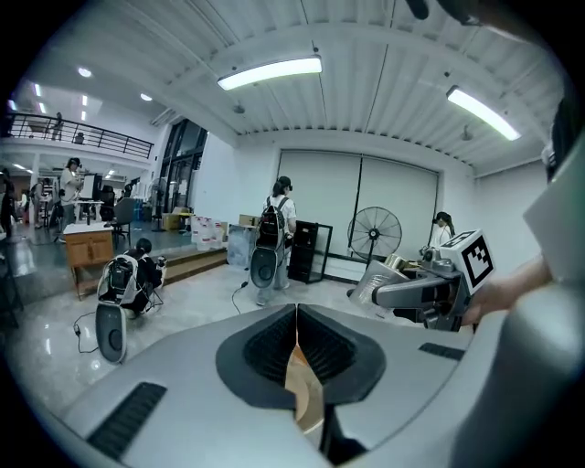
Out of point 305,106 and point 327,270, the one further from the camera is point 327,270.
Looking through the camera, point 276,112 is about 6.5 ft away.
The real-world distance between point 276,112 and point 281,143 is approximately 2.2 ft.
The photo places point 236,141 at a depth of 9.3 ft.
